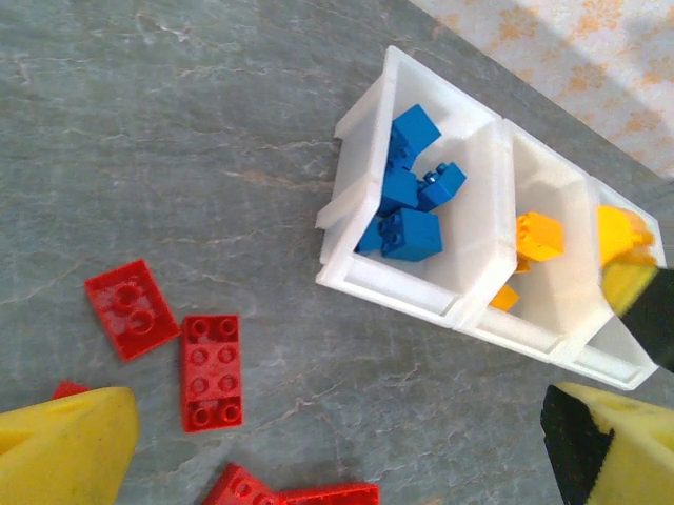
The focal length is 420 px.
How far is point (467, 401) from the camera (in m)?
0.343
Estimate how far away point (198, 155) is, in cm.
29.1
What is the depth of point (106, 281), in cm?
21.9
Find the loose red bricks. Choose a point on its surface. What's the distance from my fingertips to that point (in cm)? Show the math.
Where the fingertips would meet: at (337, 406), depth ~ 9.4 cm
Loose red bricks: at (211, 371), depth ~ 23.3 cm
Ahead = object depth - fingertip depth = 23.3 - 9.4 = 13.9 cm
Right of the fingertips ~ -6.9 cm
Down from the fingertips ~ 3.2 cm
Distance = sqrt(ahead**2 + right**2 + down**2) = sqrt(13.9**2 + (-6.9)**2 + 3.2**2) = 15.8 cm
